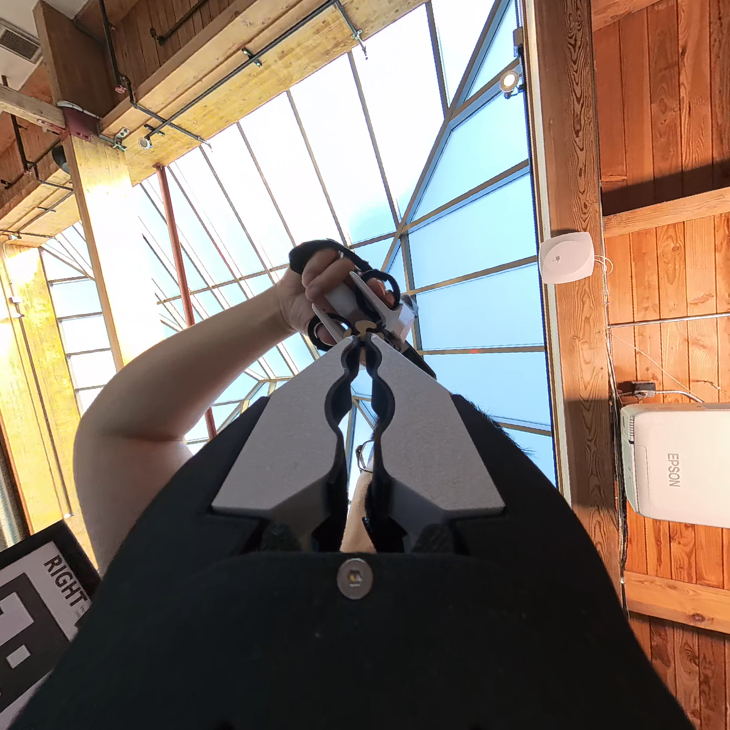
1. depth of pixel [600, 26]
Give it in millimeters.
1873
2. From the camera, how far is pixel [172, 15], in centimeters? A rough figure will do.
330
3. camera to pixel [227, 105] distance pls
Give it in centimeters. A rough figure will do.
356
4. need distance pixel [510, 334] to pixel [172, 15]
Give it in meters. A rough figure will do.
4.94
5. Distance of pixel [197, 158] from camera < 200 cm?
no
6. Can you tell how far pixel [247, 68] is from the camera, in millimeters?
3086
